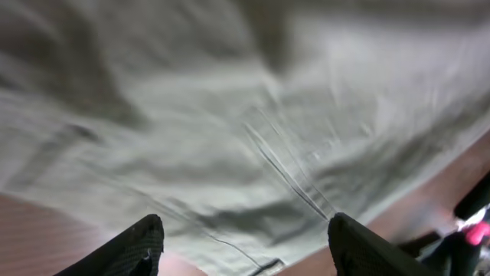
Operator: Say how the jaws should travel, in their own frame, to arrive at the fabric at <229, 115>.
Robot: left: 0.4 in; up: 0.8 in; forward: 2.6 in
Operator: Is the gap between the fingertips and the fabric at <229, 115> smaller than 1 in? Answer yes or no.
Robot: no
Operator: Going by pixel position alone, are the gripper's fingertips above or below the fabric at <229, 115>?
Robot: below
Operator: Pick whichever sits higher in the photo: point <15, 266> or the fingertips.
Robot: the fingertips
